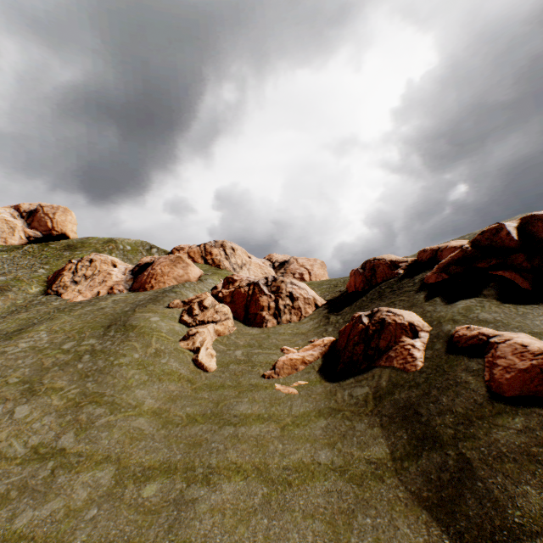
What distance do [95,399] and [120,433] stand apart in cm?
362

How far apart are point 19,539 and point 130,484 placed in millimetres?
3170

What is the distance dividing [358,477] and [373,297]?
1747 centimetres

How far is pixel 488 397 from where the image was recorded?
9.53m

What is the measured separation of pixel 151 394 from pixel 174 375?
2.05 meters

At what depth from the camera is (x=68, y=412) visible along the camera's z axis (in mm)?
14320

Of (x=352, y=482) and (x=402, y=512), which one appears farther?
(x=352, y=482)

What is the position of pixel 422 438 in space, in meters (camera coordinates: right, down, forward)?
(5.25, 5.78, 9.41)

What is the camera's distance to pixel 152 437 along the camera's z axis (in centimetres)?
1277

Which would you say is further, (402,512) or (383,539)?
(402,512)

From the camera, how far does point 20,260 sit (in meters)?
50.8

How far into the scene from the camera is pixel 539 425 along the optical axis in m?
7.97

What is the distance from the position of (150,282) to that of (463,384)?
111ft

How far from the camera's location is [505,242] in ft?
58.3

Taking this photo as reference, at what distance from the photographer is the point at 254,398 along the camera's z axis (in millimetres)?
15156

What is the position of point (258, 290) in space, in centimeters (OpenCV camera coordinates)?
(-148, 216, 3066)

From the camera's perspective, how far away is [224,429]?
12.7 m

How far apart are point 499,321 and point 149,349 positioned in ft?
70.1

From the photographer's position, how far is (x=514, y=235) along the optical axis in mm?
17562

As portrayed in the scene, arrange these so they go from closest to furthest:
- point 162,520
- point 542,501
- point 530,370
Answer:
point 542,501 → point 162,520 → point 530,370

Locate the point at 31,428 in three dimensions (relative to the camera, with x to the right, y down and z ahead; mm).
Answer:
(-11794, 7703, 13359)

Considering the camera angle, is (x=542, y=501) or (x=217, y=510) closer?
(x=542, y=501)

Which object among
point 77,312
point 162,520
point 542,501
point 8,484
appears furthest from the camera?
point 77,312
